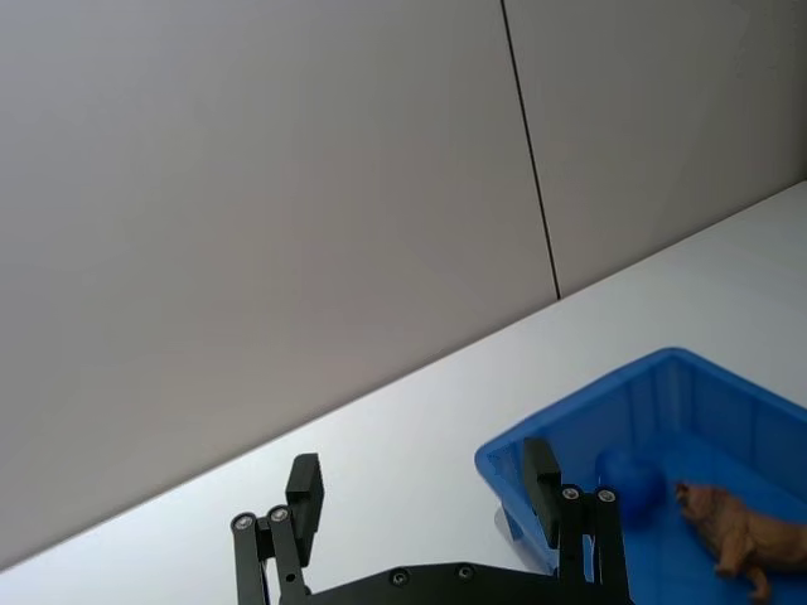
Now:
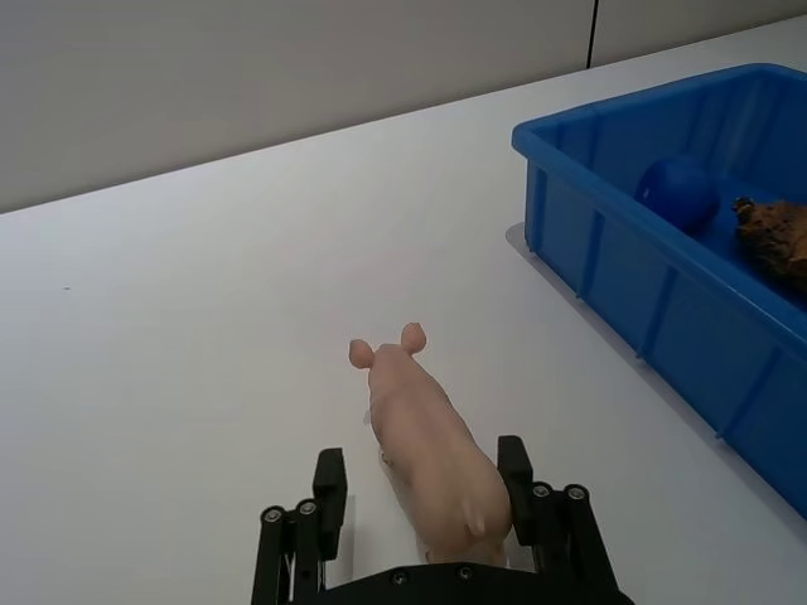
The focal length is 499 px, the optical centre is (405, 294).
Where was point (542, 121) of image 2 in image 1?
[495, 444]
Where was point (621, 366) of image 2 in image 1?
out of view
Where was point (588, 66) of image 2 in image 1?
[558, 297]
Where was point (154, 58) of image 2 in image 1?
[201, 387]
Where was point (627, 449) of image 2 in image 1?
out of view
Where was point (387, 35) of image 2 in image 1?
[381, 323]
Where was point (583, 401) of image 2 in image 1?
out of view
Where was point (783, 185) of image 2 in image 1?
[723, 444]
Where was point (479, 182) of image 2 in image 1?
[470, 455]
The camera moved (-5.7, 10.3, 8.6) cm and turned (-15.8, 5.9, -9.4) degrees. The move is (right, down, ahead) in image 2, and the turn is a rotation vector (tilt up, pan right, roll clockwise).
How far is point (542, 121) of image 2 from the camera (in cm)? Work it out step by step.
In image 1: (495, 444)
Lens distortion: small
Without the rotation = (495, 444) rotated by (15.8, -5.9, 9.4) degrees = (427, 309)
Disparity in y = 309 - 121 = 188 px
Pixels from centre = 309 - 294 = 15 px
Depth = (focal length * move down - pixels from centre * move ahead) / disparity = (499 * 10.3 - 15 * 8.6) / 188 = (5139.7 - 129) / 188 = 5010.7 / 188 = 26.7 cm
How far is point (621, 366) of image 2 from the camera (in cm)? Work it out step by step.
In image 1: out of view, so can't triangulate
Depth by eye: about 23.1 cm
